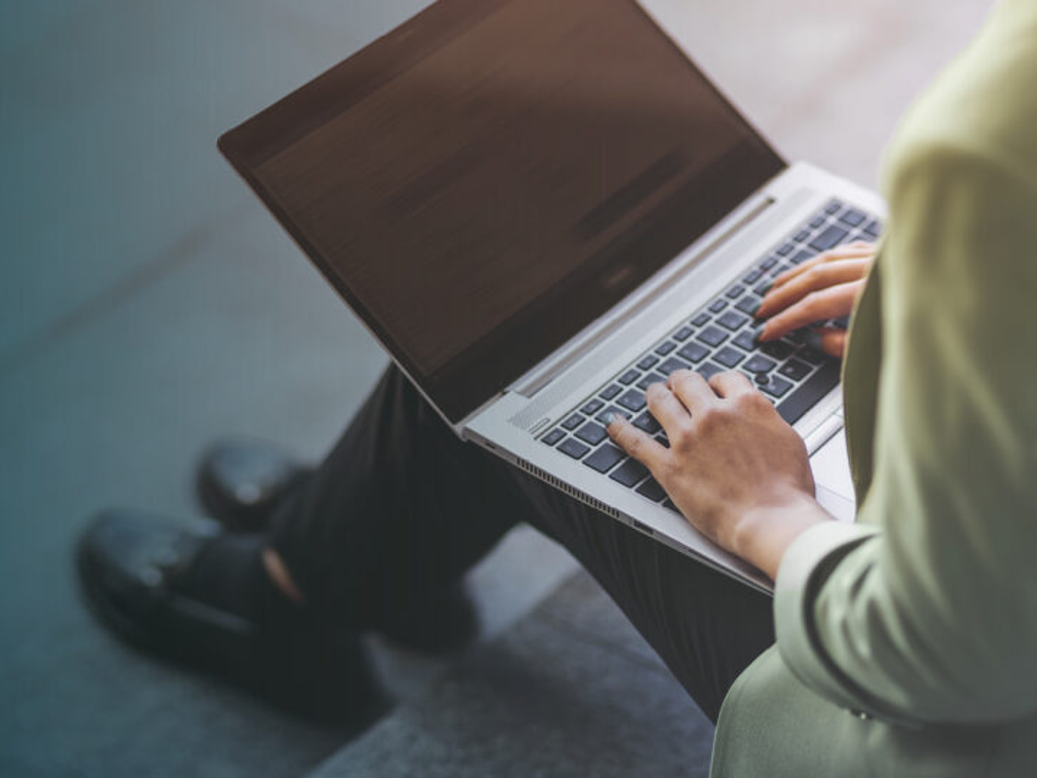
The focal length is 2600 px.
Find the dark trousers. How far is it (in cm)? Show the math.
Location: (463, 513)
Edge pixels: (303, 486), (768, 633)
Size in the image = sqrt((768 - 303)^2 + (633 - 486)^2) = 488 px
Actual size ≈ 36.5 cm
Distance from the camera = focal length * actual size / size in the image = 2600 * 36.5 / 488 = 194.5 cm
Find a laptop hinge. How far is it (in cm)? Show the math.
Location: (640, 301)
Edge pixels: (517, 392), (777, 198)
Size in the image = sqrt((777 - 517)^2 + (392 - 198)^2) = 324 px
Actual size ≈ 22.0 cm
Distance from the camera = focal length * actual size / size in the image = 2600 * 22.0 / 324 = 176.5 cm
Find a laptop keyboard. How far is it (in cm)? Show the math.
Location: (716, 353)
Edge pixels: (579, 460), (880, 228)
Size in the image = sqrt((880 - 579)^2 + (460 - 228)^2) = 380 px
Actual size ≈ 25.3 cm
Distance from the camera = focal length * actual size / size in the image = 2600 * 25.3 / 380 = 173.1 cm
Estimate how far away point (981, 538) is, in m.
1.262
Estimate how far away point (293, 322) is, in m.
2.829
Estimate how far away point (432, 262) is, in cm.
170.7
